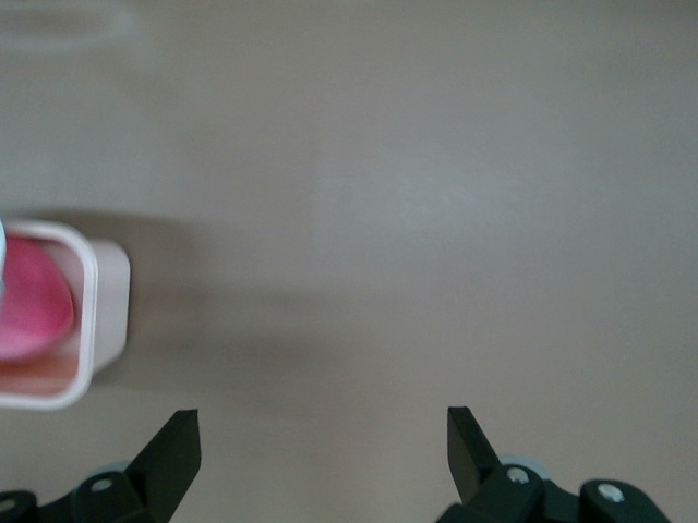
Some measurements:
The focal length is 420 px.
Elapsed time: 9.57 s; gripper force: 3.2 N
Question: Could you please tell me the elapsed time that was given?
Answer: 9.57 s

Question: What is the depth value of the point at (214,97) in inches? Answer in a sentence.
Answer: The point at (214,97) sits about 25.4 in away.

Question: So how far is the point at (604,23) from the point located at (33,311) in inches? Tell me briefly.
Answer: Around 35.7 in, point to point.

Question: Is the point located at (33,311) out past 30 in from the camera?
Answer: no

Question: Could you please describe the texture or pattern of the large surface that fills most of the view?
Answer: Smooth and plain, with a soft sheen

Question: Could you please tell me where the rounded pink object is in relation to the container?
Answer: The rounded pink object is inside the white container.

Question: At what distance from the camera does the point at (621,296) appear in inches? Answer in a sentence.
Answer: The camera is 25.6 in from the point at (621,296).

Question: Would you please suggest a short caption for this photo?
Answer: Robot gripper above a mostly bare surface

